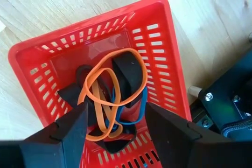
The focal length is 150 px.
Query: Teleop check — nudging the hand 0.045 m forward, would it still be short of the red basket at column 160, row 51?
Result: no
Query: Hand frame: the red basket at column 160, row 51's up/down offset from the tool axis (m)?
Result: up: 0.036
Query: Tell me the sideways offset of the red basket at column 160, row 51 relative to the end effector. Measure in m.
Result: right: 0.037
